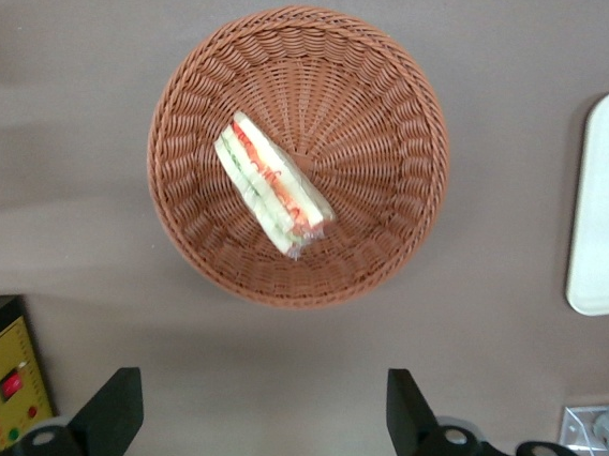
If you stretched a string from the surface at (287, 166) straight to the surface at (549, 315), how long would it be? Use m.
0.396 m

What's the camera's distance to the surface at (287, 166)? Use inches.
14.7 in

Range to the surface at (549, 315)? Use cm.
52.6 cm

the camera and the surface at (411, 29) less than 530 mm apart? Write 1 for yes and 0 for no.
1

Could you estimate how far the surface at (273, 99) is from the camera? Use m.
0.428 m

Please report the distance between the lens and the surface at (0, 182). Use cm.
45.8 cm

